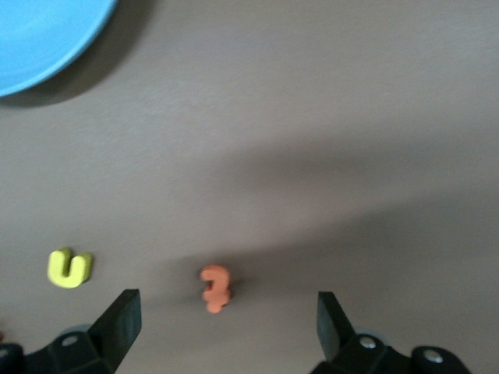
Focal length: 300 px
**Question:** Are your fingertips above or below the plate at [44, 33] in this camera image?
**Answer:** Below

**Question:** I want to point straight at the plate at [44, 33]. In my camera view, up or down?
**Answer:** Up

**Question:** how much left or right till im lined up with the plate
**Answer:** Left 11.0 centimeters

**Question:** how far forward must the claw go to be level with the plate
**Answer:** About 3.0 centimeters

